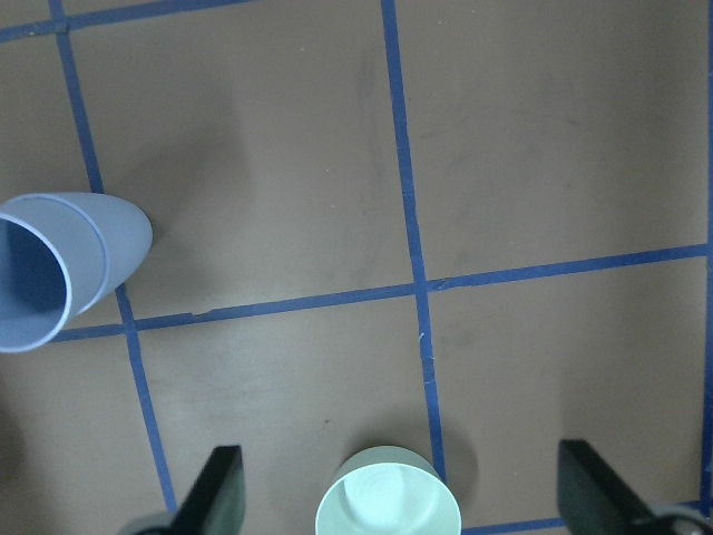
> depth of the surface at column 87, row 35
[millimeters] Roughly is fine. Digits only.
382
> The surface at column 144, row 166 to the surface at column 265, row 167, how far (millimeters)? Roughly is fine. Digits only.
95
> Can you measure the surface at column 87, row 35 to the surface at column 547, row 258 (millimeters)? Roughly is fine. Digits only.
390
